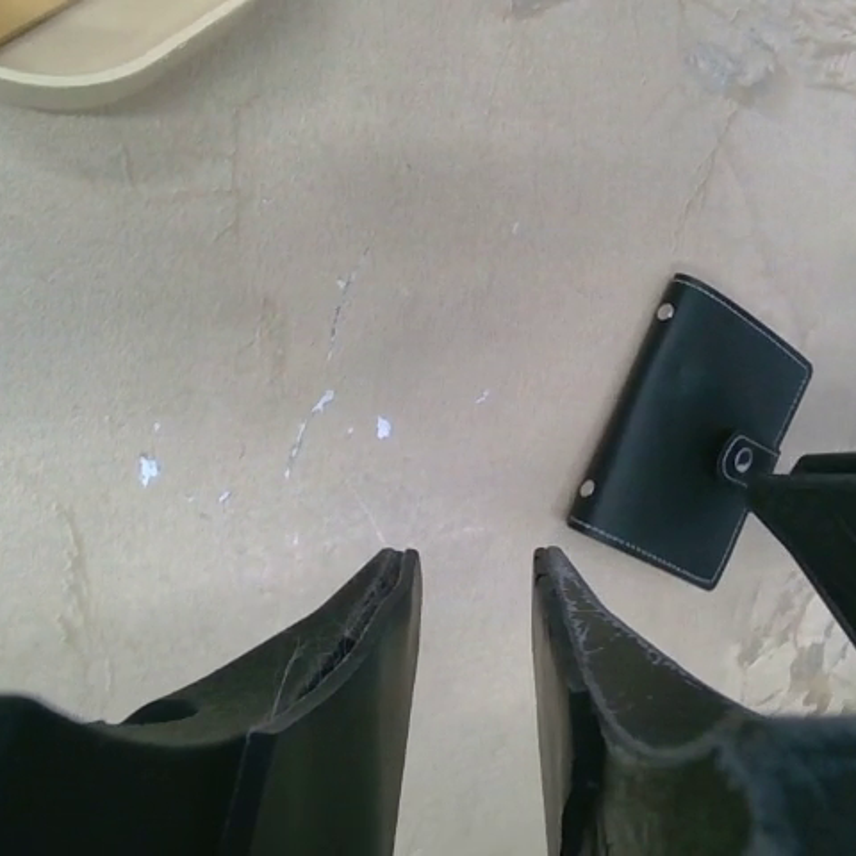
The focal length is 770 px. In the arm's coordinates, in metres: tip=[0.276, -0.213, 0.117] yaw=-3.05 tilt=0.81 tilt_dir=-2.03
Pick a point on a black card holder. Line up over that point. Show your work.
Black card holder: pixel (716, 384)
Spot straight below the gripper: (320, 463)
Error right in the image ~ 0.149 m
Error up in the image ~ 0.020 m
Image right, in the arm's axes = (cos(yaw), sin(yaw)) = (cos(-3.05), sin(-3.05)) = (-0.996, -0.091)
Image up, in the arm's axes = (-sin(yaw), cos(yaw)) = (0.091, -0.996)
Move = error right * image right + error up * image up = 0.149 * (-0.996, -0.091) + 0.020 * (0.091, -0.996) = (-0.147, -0.033) m
Target = tip + move = (0.276, -0.213) + (-0.147, -0.033) = (0.129, -0.246) m
Length of the move = sqrt((-0.147)**2 + (-0.033)**2) = 0.151 m
Lined up before moving (within 0.02 m)? 0.151 >= 0.02, so no
